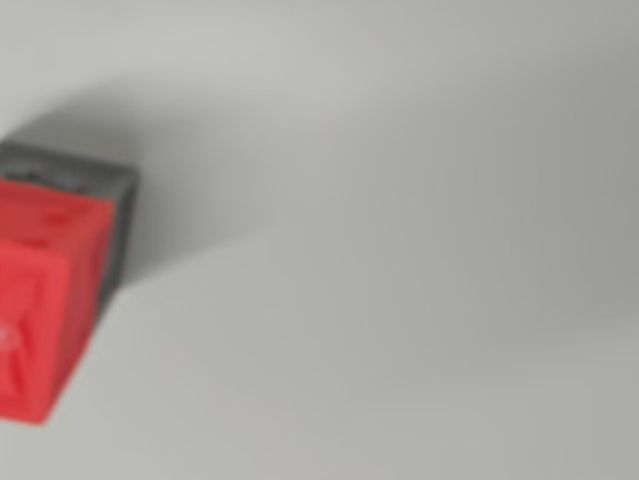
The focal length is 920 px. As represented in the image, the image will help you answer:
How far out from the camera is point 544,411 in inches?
15.34

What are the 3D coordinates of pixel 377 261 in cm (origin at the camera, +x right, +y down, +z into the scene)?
(2.3, 0.9, 37.1)

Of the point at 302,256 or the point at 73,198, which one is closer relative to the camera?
the point at 73,198

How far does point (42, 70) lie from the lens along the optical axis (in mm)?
350

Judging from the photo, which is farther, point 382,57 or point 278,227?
point 278,227

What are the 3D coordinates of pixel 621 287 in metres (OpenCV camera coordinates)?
(0.122, 0.019, 0.371)

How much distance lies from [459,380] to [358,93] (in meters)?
0.13

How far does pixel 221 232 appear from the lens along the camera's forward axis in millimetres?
369

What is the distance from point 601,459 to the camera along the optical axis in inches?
15.58

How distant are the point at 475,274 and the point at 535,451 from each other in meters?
0.09

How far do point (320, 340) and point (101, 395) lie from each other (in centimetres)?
9.4

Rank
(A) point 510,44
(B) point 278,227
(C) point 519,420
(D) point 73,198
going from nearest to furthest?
1. (D) point 73,198
2. (A) point 510,44
3. (B) point 278,227
4. (C) point 519,420

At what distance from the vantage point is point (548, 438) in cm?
39.4

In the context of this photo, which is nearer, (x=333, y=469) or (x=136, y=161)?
(x=136, y=161)

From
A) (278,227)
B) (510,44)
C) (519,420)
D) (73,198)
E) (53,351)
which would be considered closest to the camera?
(53,351)

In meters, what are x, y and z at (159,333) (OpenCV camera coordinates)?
(-0.065, 0.038, 0.383)

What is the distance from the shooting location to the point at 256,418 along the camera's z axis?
1.296 feet

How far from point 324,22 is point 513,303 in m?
0.14

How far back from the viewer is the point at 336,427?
395 millimetres

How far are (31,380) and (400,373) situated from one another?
0.533 feet

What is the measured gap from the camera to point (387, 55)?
1.127 ft

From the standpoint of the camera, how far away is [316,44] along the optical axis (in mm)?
343

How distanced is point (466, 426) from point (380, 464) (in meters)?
0.04
